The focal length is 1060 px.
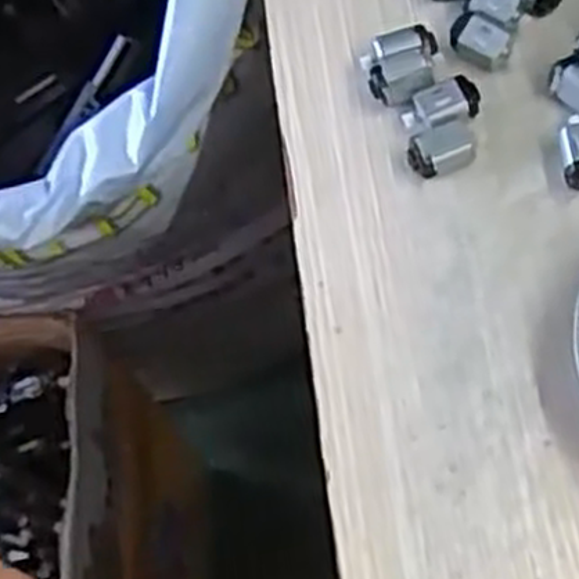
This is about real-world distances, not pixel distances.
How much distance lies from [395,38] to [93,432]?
411mm

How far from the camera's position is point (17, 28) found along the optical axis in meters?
0.606

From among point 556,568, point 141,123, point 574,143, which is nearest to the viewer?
point 556,568

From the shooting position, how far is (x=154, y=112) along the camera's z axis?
0.484 metres

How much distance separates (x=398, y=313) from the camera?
424mm

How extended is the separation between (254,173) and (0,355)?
29.9 centimetres

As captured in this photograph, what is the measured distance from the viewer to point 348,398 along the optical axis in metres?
0.411

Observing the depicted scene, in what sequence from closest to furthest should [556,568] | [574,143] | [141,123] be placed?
[556,568], [574,143], [141,123]

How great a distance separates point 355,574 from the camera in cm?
38.3

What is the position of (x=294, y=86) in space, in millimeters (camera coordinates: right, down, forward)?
(2, -92, 479)

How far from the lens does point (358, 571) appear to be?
38.3cm

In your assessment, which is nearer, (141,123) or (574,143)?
(574,143)

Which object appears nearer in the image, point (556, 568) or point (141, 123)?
point (556, 568)

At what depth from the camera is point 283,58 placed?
49.1cm

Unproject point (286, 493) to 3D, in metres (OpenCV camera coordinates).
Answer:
(0.000, 0.201, 1.102)

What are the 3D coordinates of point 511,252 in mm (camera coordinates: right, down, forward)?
(90, -14, 426)

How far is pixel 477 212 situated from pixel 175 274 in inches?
13.52

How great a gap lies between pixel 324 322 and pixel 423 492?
7.8cm

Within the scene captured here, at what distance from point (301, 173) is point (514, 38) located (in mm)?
115

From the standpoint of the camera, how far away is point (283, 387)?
1.096m

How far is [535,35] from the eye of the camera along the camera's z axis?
46.5 centimetres

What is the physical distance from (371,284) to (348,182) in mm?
51
